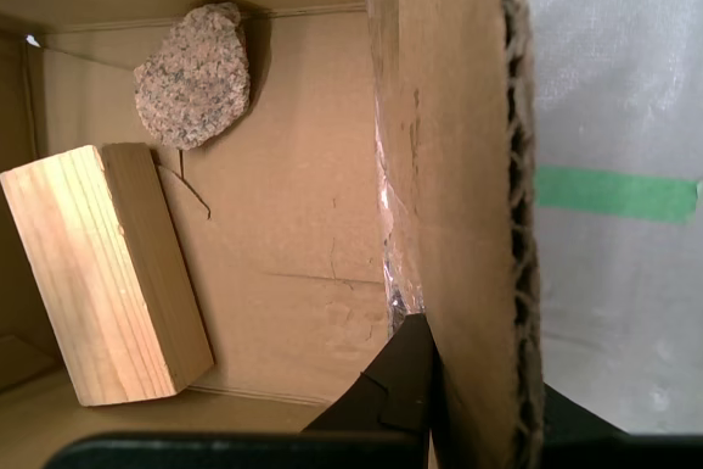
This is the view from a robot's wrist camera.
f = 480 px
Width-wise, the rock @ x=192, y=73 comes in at 5.4 centimetres.
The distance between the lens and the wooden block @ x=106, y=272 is 21.5 centimetres.
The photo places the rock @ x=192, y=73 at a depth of 20.8 centimetres.
